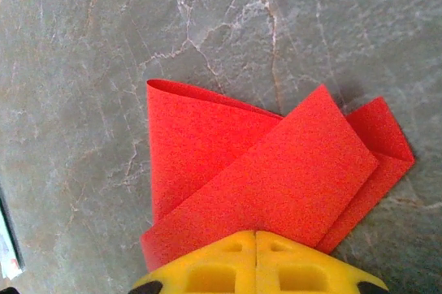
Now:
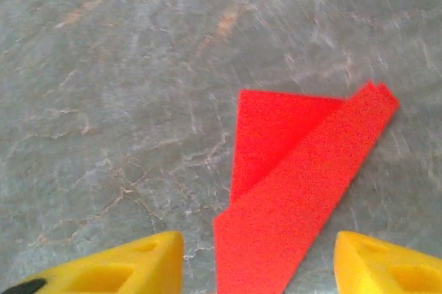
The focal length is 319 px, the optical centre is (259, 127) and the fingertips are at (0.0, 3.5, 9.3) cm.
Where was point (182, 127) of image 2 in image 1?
[97, 131]
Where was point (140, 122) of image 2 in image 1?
[66, 124]
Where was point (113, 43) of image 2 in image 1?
[29, 23]
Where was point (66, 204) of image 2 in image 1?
[43, 216]
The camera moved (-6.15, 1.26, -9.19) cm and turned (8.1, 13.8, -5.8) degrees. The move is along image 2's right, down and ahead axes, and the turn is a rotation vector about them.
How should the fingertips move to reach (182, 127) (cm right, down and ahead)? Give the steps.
In image 1: (97, 131)
Lens distortion: small
Without the rotation = (97, 131) rotated by (-8.1, -13.8, 5.8) degrees = (-20, 157)
Disparity in x = -20 - 182 = -202 px
Pixels from centre = -20 - 259 = -279 px
Depth = (focal length × move right - pixels from centre × move ahead) / disparity = (319 × (-6.15) - (-279) × (-9.19)) / (-202) = (-1961.85 - 2564.01) / (-202) = -4525.86 / (-202) = 22.4 cm
Right of the camera = (x - centre x) × depth / focal length = (182 - 259) × 22.4 / 319 = -5.4 cm
Down from the camera = (y - centre y) × depth / focal length = (127 - 127) × 22.4 / 319 = 0.0 cm
Offset = (right, down, depth) - fingertips = (-5.4, 0.0, 22.4) - (0.0, 3.5, 9.3) = (-5.4, -3.5, 13.1) cm
Would the fingertips close on that exact spot? no
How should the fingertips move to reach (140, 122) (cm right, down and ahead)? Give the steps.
In image 1: (66, 124)
Lens distortion: small
Without the rotation = (66, 124) rotated by (-8.1, -13.8, 5.8) degrees = (-62, 145)
Disparity in x = -62 - 140 = -202 px
Pixels from centre = -62 - 259 = -321 px
Depth = (focal length × move right - pixels from centre × move ahead) / disparity = (319 × (-6.15) - (-321) × (-9.19)) / (-202) = (-1961.85 - 2949.99) / (-202) = -4911.84 / (-202) = 24.3 cm
Right of the camera = (x - centre x) × depth / focal length = (140 - 259) × 24.3 / 319 = -9.1 cm
Down from the camera = (y - centre y) × depth / focal length = (122 - 127) × 24.3 / 319 = -0.4 cm
Offset = (right, down, depth) - fingertips = (-9.1, -0.4, 24.3) - (0.0, 3.5, 9.3) = (-9.1, -3.9, 15.0) cm
Would the fingertips close on that exact spot? no
